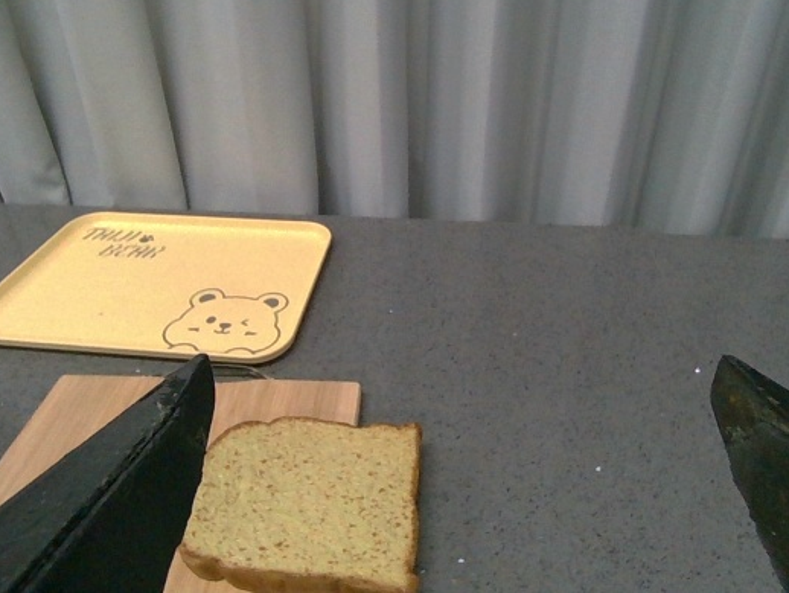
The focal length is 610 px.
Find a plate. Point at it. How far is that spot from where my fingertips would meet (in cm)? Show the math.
Where the fingertips would meet: pixel (447, 371), depth: about 10.0 cm
Plate: pixel (160, 287), depth: about 61.5 cm
Forward = object depth - fingertip depth = 61.5 - 10.0 = 51.5 cm
Right of the fingertips: about -25.1 cm
Down from the fingertips: about 3.1 cm
Total distance = sqrt(forward^2 + right^2 + down^2) = sqrt(51.5^2 + (-25.1)^2 + 3.1^2) = 57.4 cm
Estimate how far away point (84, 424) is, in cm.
44.4
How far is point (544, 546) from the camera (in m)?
0.37
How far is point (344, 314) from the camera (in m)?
0.58
